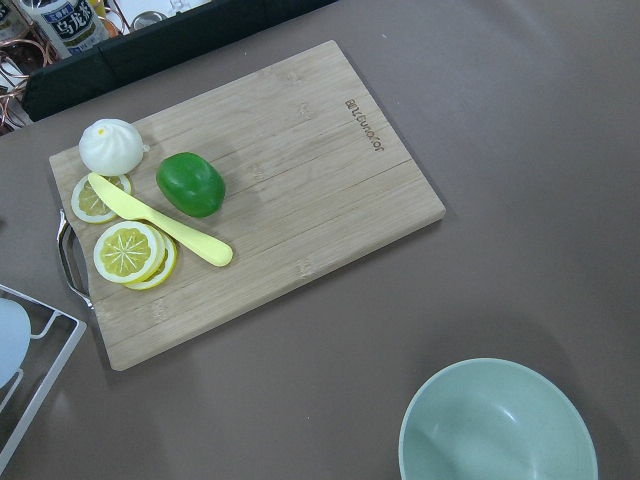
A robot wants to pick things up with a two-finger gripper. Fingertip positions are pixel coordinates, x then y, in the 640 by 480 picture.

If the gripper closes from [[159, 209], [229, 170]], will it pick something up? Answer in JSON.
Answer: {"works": true}

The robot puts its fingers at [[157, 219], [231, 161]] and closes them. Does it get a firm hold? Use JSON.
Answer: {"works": true}

